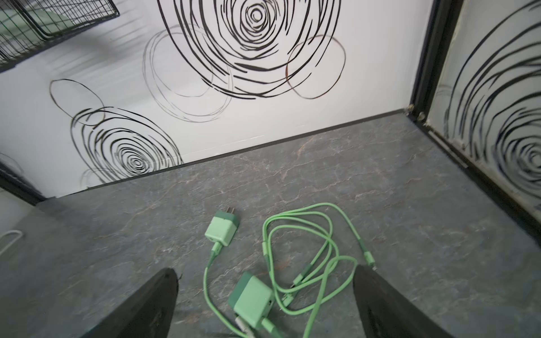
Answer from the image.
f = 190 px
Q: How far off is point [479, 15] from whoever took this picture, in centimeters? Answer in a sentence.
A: I'd estimate 28.2 centimeters.
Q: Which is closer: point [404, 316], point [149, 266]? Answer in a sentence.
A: Point [404, 316] is closest.
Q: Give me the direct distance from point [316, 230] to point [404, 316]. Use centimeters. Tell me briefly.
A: Straight line: 23.4 centimeters.
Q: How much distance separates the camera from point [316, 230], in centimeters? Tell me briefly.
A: Depth: 29.2 centimeters.
